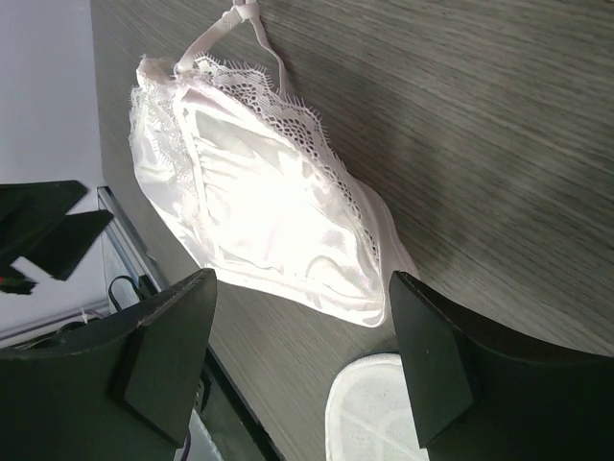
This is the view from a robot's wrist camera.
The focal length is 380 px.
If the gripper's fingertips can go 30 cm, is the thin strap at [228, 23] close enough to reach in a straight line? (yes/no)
Yes
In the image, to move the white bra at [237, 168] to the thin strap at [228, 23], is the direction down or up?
Up
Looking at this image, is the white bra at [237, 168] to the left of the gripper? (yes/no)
Yes
